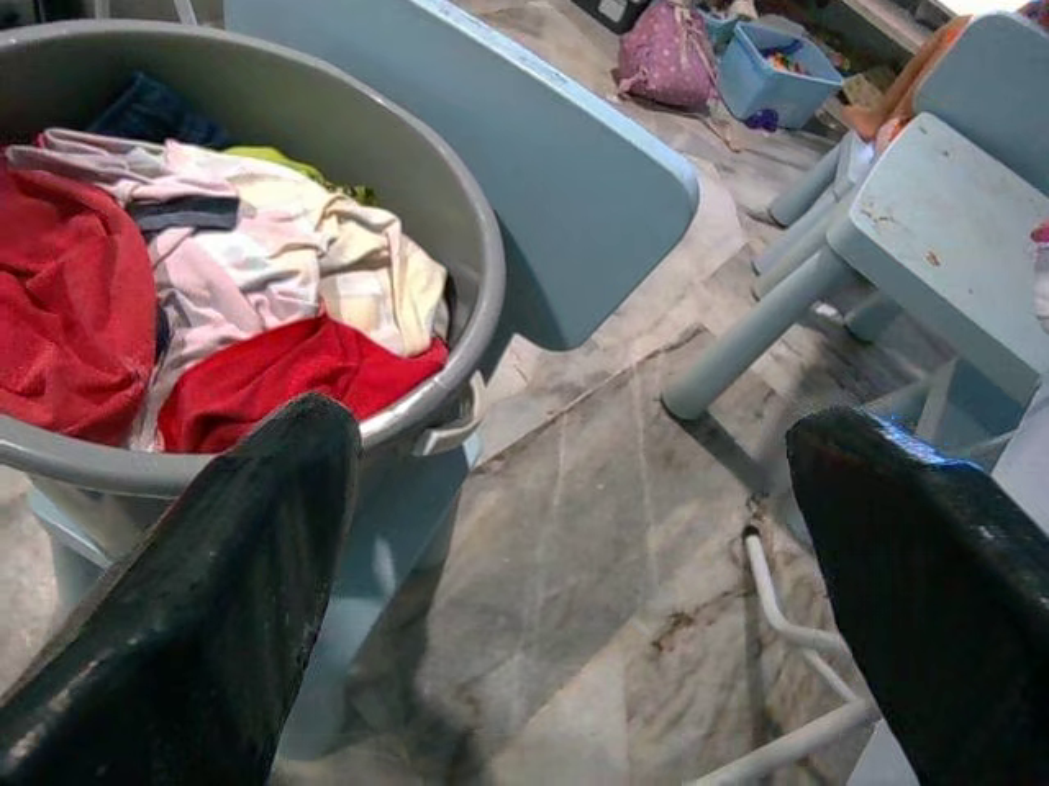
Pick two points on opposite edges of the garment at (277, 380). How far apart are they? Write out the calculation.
True size ≈ 15.1 cm
Endpoints: (164, 406), (442, 344)
Apparent size = √((442 - 164)² + (406 - 344)²) = 285 px
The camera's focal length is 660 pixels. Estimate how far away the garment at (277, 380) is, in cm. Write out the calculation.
Depth = focal length · true size / apparent size = 660 · 15.1 / 285 = 35.0 cm
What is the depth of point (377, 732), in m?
0.804
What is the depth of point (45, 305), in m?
0.312
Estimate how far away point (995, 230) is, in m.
1.019
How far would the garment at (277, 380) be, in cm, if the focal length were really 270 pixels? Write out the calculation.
Depth = focal length · true size / apparent size = 270 · 15.1 / 285 = 14.3 cm
